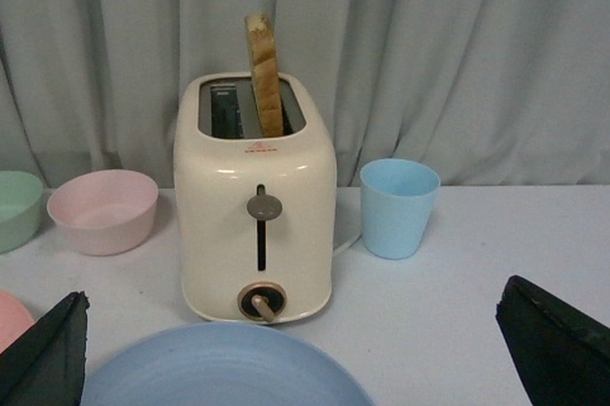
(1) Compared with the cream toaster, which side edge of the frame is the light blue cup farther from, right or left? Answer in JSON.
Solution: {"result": "left"}
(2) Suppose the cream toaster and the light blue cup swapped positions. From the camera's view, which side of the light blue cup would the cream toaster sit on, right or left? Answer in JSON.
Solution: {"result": "right"}
